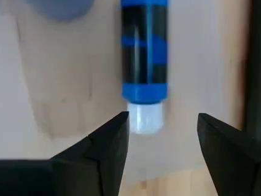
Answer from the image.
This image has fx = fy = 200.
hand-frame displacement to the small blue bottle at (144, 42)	Left: 0.4 inches, then up: 1.5 inches, then forward: 1.3 inches.
